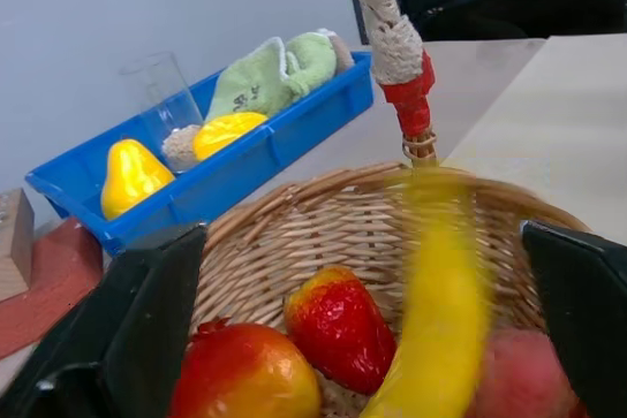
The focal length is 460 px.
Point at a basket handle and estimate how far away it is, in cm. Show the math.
Pixel: (401, 63)
Endpoints: (374, 54), (419, 37)
Size in the image = √((419 - 374)² + (54 - 37)²) = 48 px
Actual size ≈ 1.9 cm
Depth = focal length · actual size / size in the image = 460 · 1.9 / 48 = 18.2 cm
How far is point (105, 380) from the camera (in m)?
0.059
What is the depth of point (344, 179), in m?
0.236
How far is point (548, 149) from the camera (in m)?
0.394
